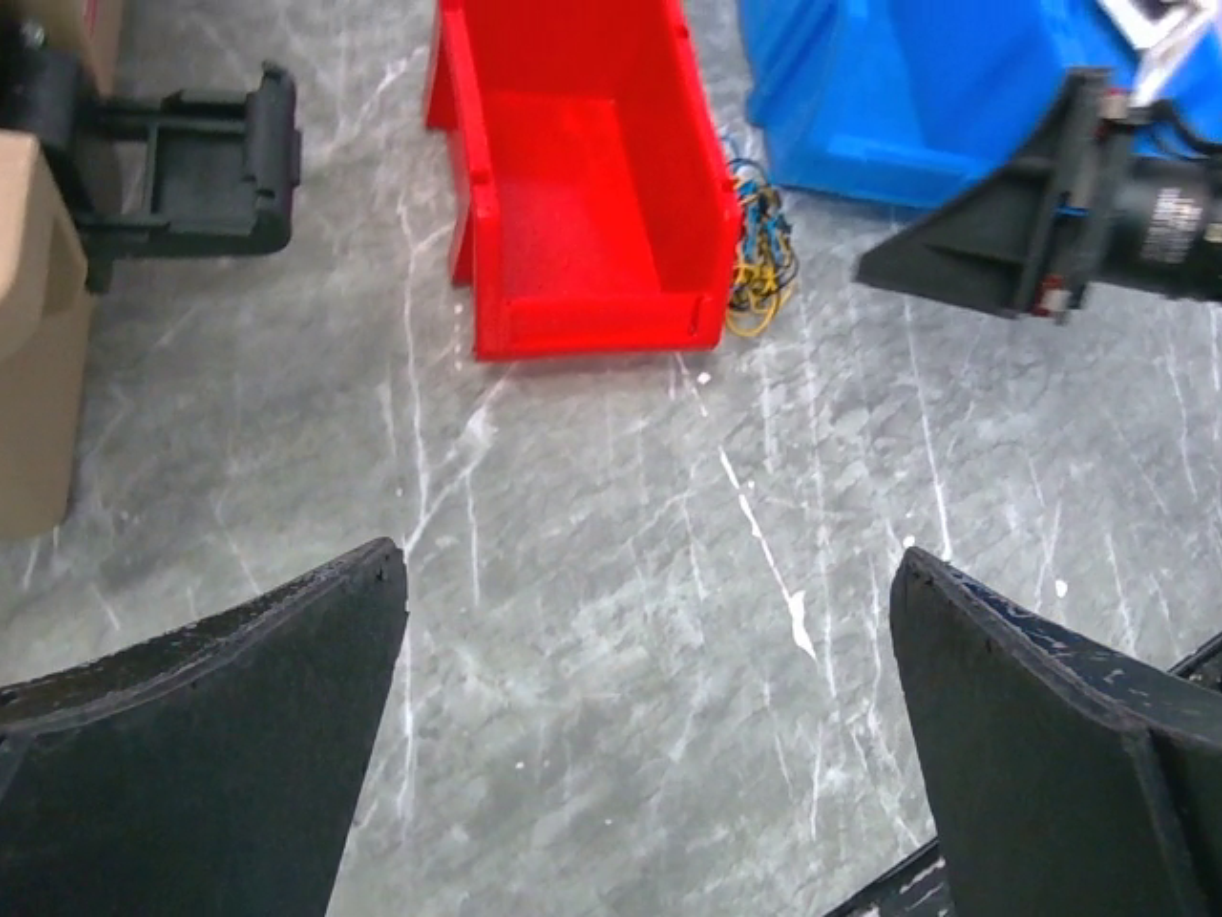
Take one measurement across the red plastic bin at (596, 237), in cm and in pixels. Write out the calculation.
Physical size: about 12.2 cm
Opposite edges: (455, 180), (724, 167)
Apparent size = sqrt((724 - 455)^2 + (180 - 167)^2) = 269 px
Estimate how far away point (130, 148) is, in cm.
25.2
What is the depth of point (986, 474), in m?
0.486
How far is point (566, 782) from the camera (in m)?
0.344
